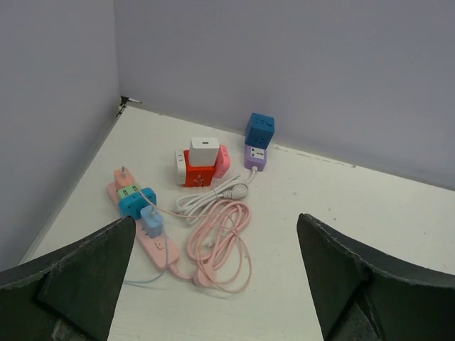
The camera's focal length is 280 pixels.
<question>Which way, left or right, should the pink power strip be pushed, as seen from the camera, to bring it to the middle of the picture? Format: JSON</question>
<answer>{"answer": "right"}</answer>
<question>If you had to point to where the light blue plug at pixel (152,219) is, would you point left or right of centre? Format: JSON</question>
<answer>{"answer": "left"}</answer>
